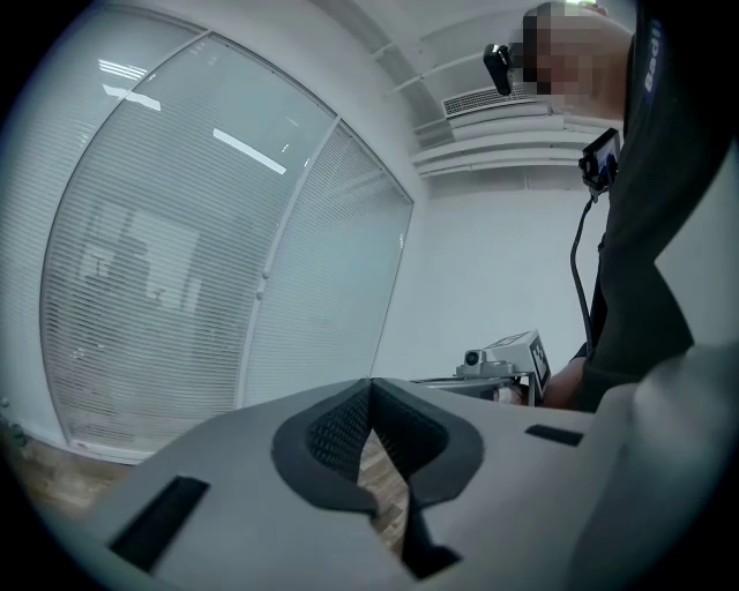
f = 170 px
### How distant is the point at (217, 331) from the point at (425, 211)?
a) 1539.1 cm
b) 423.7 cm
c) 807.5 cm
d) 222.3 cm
d)

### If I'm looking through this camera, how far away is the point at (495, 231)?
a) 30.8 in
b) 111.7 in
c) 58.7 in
c)

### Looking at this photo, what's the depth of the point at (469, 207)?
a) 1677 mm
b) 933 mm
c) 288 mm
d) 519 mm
a)

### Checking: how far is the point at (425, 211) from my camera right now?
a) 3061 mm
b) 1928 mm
b)

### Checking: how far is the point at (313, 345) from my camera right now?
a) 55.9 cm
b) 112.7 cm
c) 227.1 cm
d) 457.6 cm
b)

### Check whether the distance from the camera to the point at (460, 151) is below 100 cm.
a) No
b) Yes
a)

